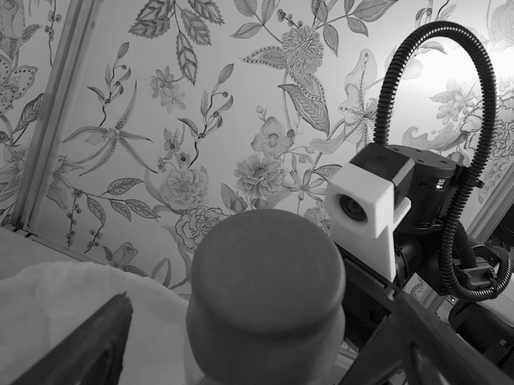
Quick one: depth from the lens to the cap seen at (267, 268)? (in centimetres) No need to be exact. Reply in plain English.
It's roughly 10 centimetres from the lens.
